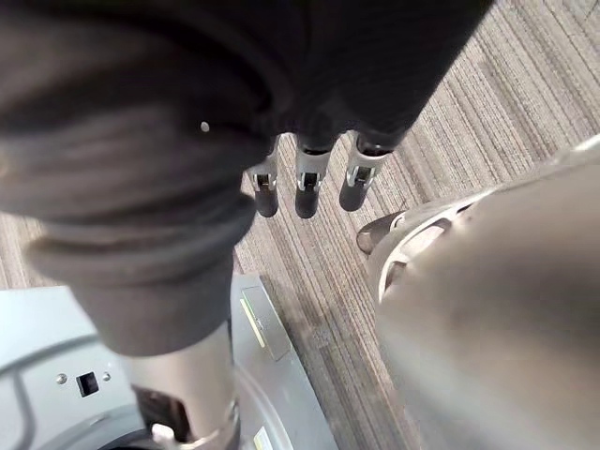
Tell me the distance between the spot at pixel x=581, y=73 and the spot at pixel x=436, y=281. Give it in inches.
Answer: About 25.4 in, straight-line.
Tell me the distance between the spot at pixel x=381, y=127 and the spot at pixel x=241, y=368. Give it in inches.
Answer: About 16.6 in, straight-line.
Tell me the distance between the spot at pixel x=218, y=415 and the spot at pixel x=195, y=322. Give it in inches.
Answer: About 1.3 in, straight-line.
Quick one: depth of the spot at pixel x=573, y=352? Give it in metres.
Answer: 0.061 m.
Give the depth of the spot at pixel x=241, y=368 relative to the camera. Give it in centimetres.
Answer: About 42.2 cm from the camera.
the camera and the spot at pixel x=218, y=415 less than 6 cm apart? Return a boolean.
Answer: False
